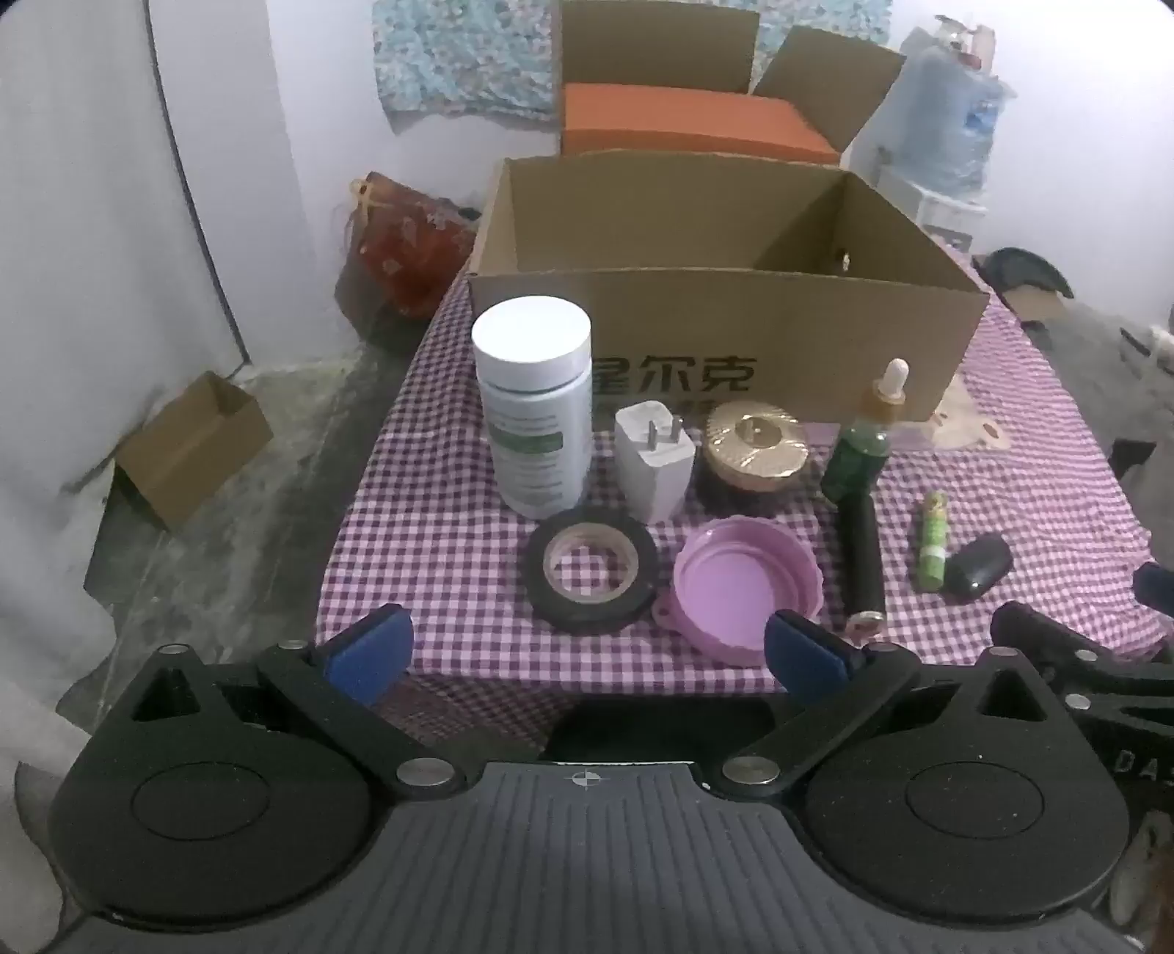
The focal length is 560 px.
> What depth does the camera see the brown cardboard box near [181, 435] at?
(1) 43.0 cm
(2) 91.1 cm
(2) 91.1 cm
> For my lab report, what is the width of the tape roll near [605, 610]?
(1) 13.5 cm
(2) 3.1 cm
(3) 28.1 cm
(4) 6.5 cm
(4) 6.5 cm
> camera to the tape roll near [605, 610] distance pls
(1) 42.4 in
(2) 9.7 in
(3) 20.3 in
(2) 9.7 in
